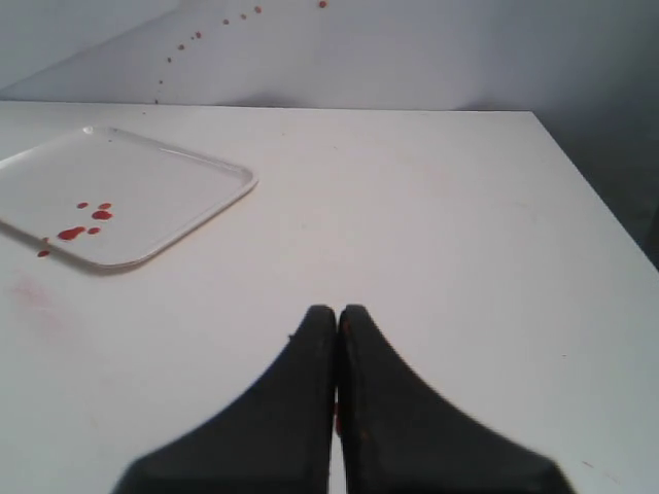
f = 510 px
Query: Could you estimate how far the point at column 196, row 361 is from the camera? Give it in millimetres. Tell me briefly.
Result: The z-distance from the camera to the point at column 196, row 361 is 335 millimetres.
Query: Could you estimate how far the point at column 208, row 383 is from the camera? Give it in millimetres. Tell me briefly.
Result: The z-distance from the camera to the point at column 208, row 383 is 321 millimetres.
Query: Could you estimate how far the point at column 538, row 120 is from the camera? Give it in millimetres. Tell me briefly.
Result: The z-distance from the camera to the point at column 538, row 120 is 707 millimetres.
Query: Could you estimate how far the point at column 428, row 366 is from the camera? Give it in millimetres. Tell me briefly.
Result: The z-distance from the camera to the point at column 428, row 366 is 337 millimetres.
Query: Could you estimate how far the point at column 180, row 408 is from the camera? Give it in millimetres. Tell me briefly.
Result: The z-distance from the camera to the point at column 180, row 408 is 305 millimetres.
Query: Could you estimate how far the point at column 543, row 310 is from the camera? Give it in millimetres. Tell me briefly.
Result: The z-distance from the camera to the point at column 543, row 310 is 386 millimetres.
